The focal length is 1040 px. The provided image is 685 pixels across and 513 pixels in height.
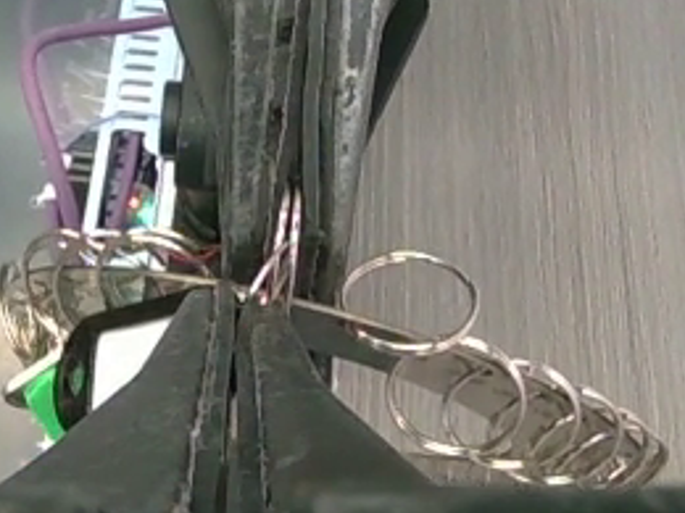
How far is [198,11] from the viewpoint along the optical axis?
7.72 inches

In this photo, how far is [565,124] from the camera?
63.2 centimetres

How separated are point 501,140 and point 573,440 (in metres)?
0.456

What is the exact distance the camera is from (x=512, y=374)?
17.3 cm

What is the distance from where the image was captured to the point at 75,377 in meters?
0.174

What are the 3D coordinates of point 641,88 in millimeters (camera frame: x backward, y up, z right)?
(-653, 105, 184)

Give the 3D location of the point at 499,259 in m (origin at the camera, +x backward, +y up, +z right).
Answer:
(-0.586, -0.001, 0.086)

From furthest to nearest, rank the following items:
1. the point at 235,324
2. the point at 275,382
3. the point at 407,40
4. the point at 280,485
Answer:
the point at 407,40
the point at 235,324
the point at 275,382
the point at 280,485

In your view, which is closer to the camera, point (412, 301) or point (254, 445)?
point (254, 445)

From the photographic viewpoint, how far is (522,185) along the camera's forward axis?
1.997 ft

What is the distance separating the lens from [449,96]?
2.060 ft

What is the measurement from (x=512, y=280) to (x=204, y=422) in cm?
49.6

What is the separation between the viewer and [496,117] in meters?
0.627

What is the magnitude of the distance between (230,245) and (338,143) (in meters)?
0.023

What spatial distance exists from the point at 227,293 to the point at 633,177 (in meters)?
0.512

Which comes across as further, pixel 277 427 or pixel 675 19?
pixel 675 19

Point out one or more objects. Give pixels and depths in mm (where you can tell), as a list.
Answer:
- green tag [32, 393]
- black-headed key [104, 353]: 171 mm
- keys [538, 427]: 179 mm

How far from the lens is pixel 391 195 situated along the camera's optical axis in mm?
592
